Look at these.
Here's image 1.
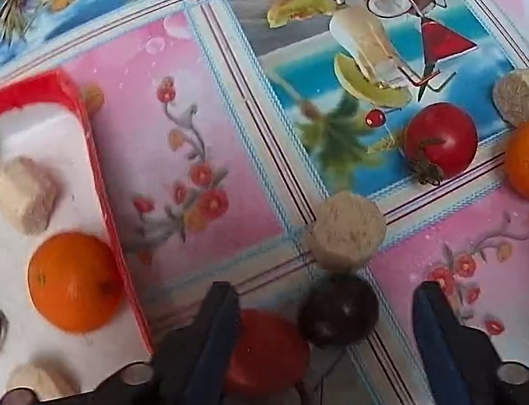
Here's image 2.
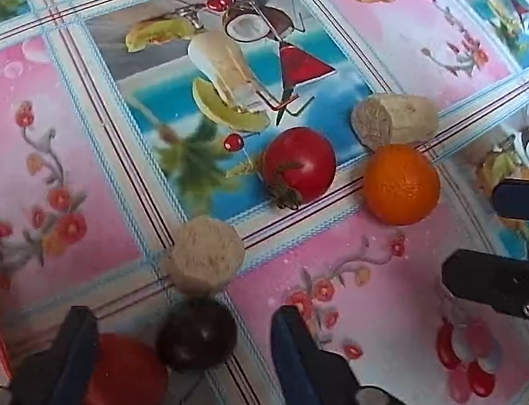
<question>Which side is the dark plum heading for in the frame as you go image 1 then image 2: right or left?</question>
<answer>Left.</answer>
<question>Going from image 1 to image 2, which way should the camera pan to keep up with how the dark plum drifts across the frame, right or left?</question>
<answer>Left.</answer>
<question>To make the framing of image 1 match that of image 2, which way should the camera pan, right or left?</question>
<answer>Right.</answer>
